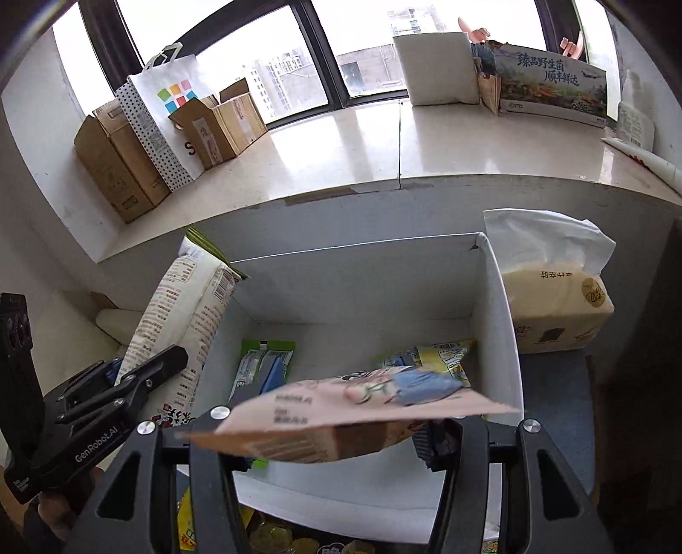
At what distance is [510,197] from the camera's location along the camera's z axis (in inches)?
8.80

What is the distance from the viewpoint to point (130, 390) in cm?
11.4

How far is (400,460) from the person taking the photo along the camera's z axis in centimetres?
19.8

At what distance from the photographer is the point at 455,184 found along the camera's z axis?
23.7 cm

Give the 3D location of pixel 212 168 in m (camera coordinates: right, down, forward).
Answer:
(-0.352, -0.361, 0.622)

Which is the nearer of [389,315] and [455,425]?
[455,425]

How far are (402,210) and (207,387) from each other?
300mm

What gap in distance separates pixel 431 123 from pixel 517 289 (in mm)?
336

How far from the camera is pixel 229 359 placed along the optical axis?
0.989ft

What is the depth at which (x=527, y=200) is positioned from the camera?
0.716ft

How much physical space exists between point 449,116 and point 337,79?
41.3cm

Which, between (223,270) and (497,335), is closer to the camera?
(497,335)

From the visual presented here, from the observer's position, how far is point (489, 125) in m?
0.306

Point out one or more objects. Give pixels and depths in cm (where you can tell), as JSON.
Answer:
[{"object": "green packet", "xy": [264, 362]}, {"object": "tissue pack", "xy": [554, 303], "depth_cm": 16.4}, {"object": "flat pink snack packet", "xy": [341, 414]}, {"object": "yellow packet", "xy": [443, 358], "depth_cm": 19.5}, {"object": "box", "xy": [499, 307], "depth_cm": 15.4}]

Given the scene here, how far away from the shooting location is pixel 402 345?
0.880 feet

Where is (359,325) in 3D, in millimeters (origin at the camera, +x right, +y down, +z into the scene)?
(27, 35, 299)

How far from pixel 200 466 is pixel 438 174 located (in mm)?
291

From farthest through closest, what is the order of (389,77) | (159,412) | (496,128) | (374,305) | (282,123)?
(282,123), (389,77), (496,128), (374,305), (159,412)
